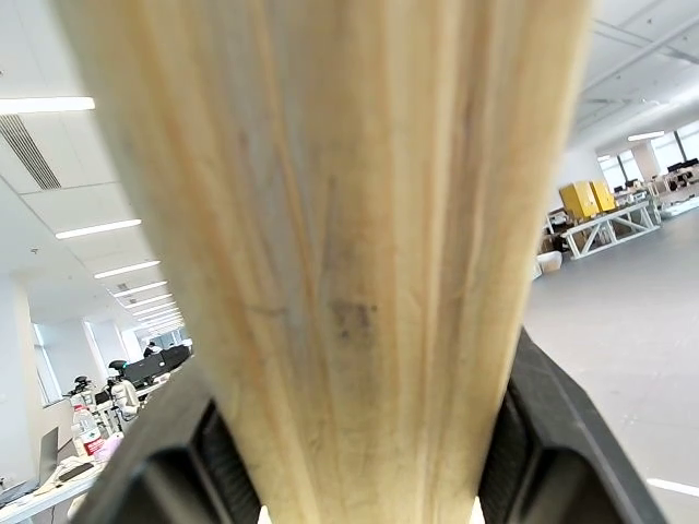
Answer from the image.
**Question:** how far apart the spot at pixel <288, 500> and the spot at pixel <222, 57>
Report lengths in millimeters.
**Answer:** approx 75 millimeters

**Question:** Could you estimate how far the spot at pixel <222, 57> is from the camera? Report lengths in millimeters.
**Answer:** Around 36 millimeters.

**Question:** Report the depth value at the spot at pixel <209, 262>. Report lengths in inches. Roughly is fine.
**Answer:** That's 2 inches.

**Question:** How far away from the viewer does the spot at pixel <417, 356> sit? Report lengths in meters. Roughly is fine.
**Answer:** I'd estimate 0.05 meters.

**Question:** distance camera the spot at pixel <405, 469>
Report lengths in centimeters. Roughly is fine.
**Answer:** That's 6 centimeters.

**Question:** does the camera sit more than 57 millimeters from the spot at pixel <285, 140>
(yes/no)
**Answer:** No.

